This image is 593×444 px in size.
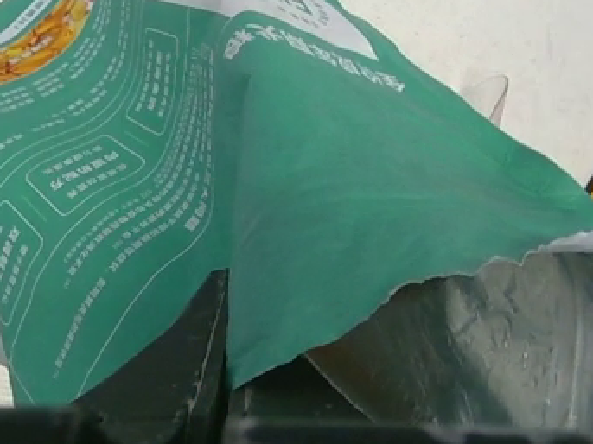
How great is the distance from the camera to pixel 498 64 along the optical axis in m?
0.576

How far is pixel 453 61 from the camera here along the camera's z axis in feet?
1.833

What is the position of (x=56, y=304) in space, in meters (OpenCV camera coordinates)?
(-0.054, 0.019, 0.151)

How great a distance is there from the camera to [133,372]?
0.089m

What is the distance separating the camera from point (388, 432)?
33 millimetres

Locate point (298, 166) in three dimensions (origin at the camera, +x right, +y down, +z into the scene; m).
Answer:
(0.000, -0.009, 0.117)

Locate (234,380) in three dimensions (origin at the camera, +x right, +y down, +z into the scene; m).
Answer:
(-0.008, 0.021, 0.089)

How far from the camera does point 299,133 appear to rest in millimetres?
122

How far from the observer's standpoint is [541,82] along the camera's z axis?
596mm

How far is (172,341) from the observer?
3.98 inches

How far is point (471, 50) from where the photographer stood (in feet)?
1.852

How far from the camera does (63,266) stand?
15.3cm
